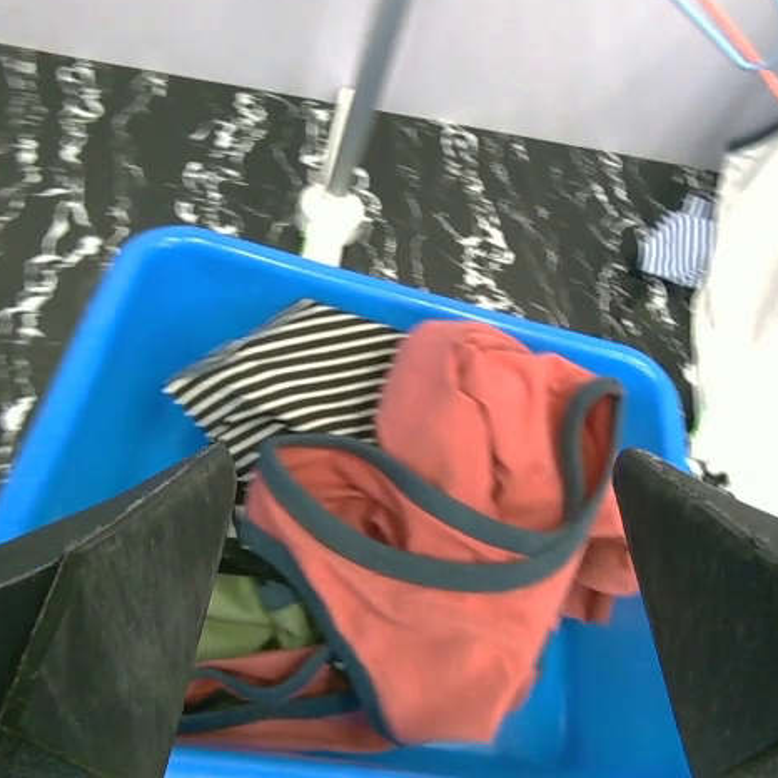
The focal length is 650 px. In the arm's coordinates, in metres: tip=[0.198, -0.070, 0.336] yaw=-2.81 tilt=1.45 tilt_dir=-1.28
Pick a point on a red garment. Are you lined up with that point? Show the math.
Red garment: pixel (438, 551)
Spot straight below the gripper: (290, 664)
Gap right in the image ≈ 0.066 m
Gap up in the image ≈ 0.052 m
Image right, in the arm's axes = (cos(yaw), sin(yaw)) = (cos(-2.81), sin(-2.81)) = (-0.946, -0.326)
Image up, in the arm's axes = (-sin(yaw), cos(yaw)) = (0.326, -0.946)
Move = gap right × image right + gap up × image up = 0.066 × (-0.946, -0.326) + 0.052 × (0.326, -0.946) = (-0.045, -0.071) m
New position = tip + move = (0.198, -0.070) + (-0.045, -0.071) = (0.153, -0.141) m
Distance to move = √((-0.045)² + (-0.071)²) = 0.084 m
Lined up (within 0.02 m)? 0.084 ≥ 0.02, so no
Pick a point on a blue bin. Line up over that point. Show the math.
Blue bin: pixel (186, 289)
Spot straight below the gripper: (290, 664)
Gap right in the image ≈ -0.102 m
Gap up in the image ≈ 0.221 m
Image right, in the arm's axes = (cos(yaw), sin(yaw)) = (cos(-2.81), sin(-2.81)) = (-0.946, -0.326)
Image up, in the arm's axes = (-sin(yaw), cos(yaw)) = (0.326, -0.946)
Move = gap right × image right + gap up × image up = -0.102 × (-0.946, -0.326) + 0.221 × (0.326, -0.946) = (0.169, -0.176) m
New position = tip + move = (0.198, -0.070) + (0.169, -0.176) = (0.367, -0.246) m
Distance to move = √(0.169² + (-0.176)²) = 0.244 m
Lined up to begin with (within 0.02 m)? 0.244 ≥ 0.02, so no
